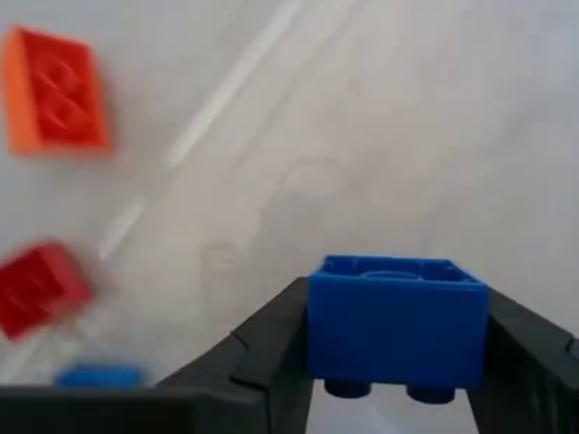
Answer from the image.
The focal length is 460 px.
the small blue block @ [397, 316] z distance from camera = 7.7cm
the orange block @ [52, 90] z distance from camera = 18.9cm
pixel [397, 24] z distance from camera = 21.5cm
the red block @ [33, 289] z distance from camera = 19.5cm
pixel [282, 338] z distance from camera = 7.5cm
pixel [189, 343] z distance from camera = 21.3cm
